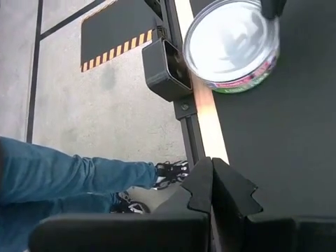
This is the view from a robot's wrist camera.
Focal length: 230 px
The direct distance between point (54, 12) and the tin at pixel (232, 44) works out to 251.9 centimetres.
The direct distance between point (219, 177) and point (100, 148) works out to 148.2 centimetres.
The direct distance between point (228, 125) and point (154, 29) works out to 12.8 centimetres.
The direct distance between point (92, 28) and point (1, 88) works out to 122.1 centimetres.
Measured from the camera, the tin at pixel (232, 44) is 19.3 centimetres away.
